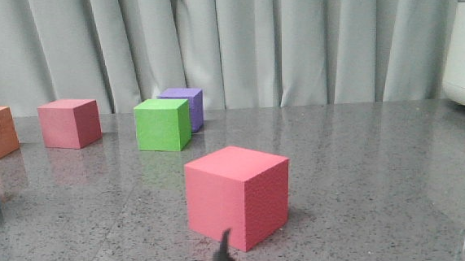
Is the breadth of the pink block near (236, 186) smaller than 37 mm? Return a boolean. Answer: false
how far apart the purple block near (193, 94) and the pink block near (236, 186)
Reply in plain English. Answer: Just about 348 mm.
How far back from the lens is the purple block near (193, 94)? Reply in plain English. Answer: 604 mm or so.
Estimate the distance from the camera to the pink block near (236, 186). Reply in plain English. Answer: Its depth is about 287 mm.
